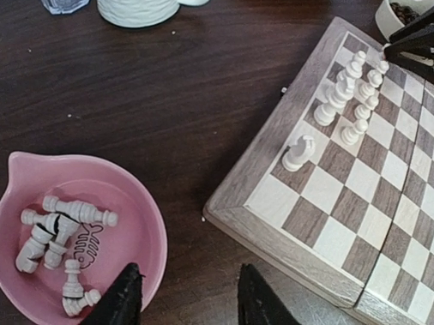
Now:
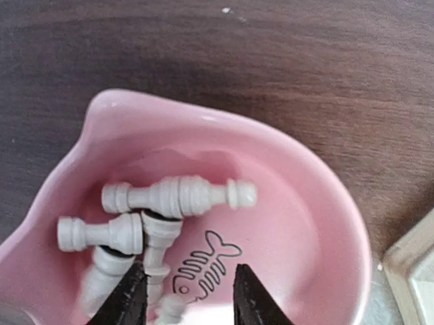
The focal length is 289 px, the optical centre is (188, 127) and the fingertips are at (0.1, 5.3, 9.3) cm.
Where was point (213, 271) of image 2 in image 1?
[92, 243]
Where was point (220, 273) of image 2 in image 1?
[96, 243]
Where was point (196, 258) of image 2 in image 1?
[81, 238]
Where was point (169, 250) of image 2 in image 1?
[68, 239]
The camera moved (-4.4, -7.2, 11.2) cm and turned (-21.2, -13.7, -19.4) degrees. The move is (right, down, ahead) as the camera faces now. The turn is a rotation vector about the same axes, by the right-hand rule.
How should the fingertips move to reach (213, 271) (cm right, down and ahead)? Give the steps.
Same point in image 1: (92, 243)
Lens distortion: large, but it has little effect on this depth
Corrected for the turn = (92, 243) rotated by (21.2, 13.7, 19.4) degrees = (155, 106)
Shift in y = 106 − 271 = -165 px
Pixels from centre = 106 − 127 = -21 px
Depth = (focal length × move down − pixels from centre × move ahead) ÷ shift = (289 × (-7.2) − (-21) × 11.2) ÷ (-165) = (-2080.8 − (-235.2)) ÷ (-165) = -1845.6 ÷ (-165) = 11.2 cm
Right of the camera ≈ 1.1 cm
Down from the camera ≈ 6.1 cm
From the fingertips = (right, down, depth) − fingertips = (1.1, 6.1, 11.2) − (0.1, 5.3, 9.3) = (1.0, 0.8, 1.9) cm
If I closed now, would that point be between the fingertips? maybe
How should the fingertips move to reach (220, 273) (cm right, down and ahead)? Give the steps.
Same point in image 1: (96, 243)
Lens distortion: large, but it has little effect on this depth
Corrected for the turn = (96, 243) rotated by (21.2, 13.7, 19.4) degrees = (158, 107)
Shift in y = 107 − 273 = -166 px
Pixels from centre = 107 − 127 = -20 px
Depth = (focal length × move down − pixels from centre × move ahead) ÷ shift = (289 × (-7.2) − (-20) × 11.2) ÷ (-166) = (-2080.8 − (-224)) ÷ (-166) = -1856.8 ÷ (-166) = 11.2 cm
Right of the camera ≈ 1.4 cm
Down from the camera ≈ 6.2 cm
From the fingertips = (right, down, depth) − fingertips = (1.4, 6.2, 11.2) − (0.1, 5.3, 9.3) = (1.3, 0.9, 1.9) cm
If I closed now, would that point be between the fingertips? maybe
